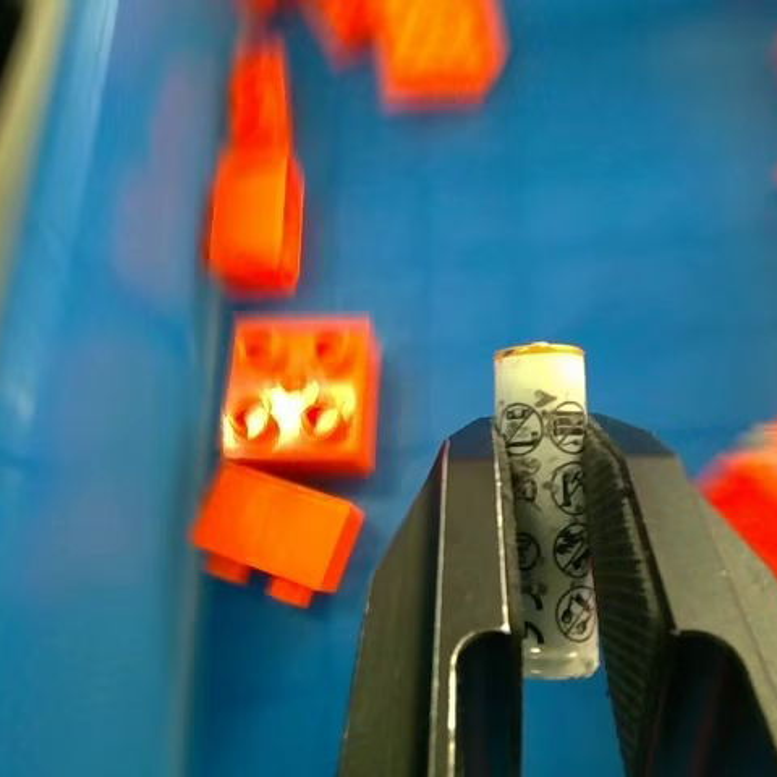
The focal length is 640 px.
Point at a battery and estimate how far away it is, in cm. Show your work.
Pixel: (543, 510)
Endpoints: (537, 343), (554, 679)
Size in pixels = √((554 − 537)² + (679 − 343)²) = 336 px
True size ≈ 4.9 cm
Depth = focal length × true size ÷ size in pixels = 640 × 4.9 ÷ 336 = 9.3 cm
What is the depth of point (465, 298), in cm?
16.9
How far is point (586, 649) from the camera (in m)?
0.089
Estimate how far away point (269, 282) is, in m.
0.166
